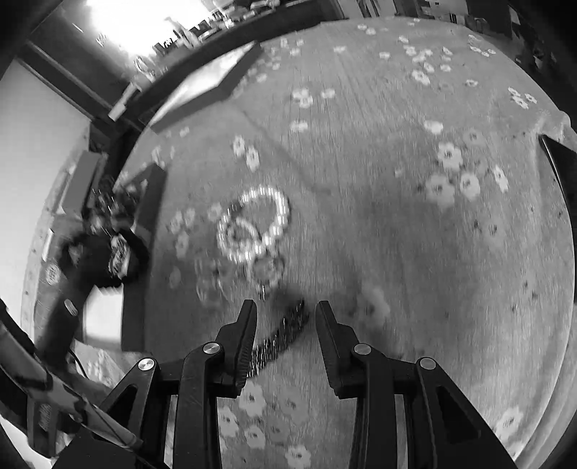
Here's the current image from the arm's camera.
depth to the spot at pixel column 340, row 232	14.6 cm.
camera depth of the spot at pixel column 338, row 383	6.9 cm.
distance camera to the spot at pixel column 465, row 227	10.8 cm.
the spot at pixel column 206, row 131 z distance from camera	29.0 cm.
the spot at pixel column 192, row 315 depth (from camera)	17.6 cm.
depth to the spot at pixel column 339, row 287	13.4 cm.
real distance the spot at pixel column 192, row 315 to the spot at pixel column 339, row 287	12.7 cm.
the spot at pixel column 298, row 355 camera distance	12.9 cm.
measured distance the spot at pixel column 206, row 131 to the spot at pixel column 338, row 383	34.8 cm.
